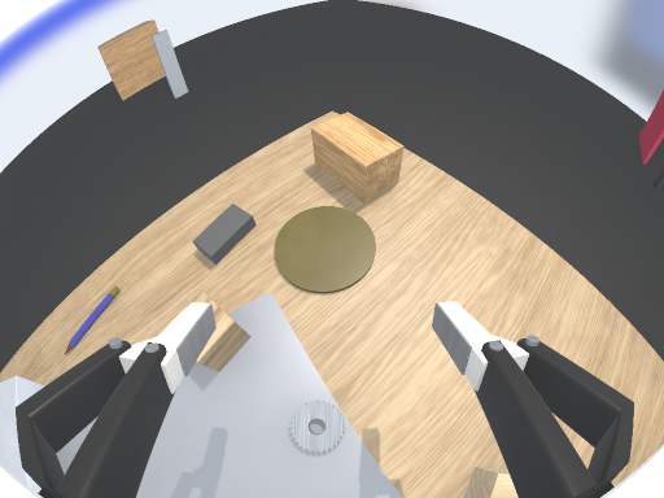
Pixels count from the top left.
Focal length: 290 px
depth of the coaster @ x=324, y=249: 25.5 centimeters
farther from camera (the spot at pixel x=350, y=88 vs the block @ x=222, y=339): the spot at pixel x=350, y=88
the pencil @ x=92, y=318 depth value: 22.1 centimeters
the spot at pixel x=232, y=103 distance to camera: 166.8 centimeters
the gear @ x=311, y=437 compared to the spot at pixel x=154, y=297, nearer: the gear @ x=311, y=437
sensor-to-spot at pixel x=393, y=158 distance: 26.4 centimeters
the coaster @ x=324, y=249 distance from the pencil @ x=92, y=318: 25.3 centimeters
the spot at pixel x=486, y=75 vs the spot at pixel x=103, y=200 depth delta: 59.0 centimeters
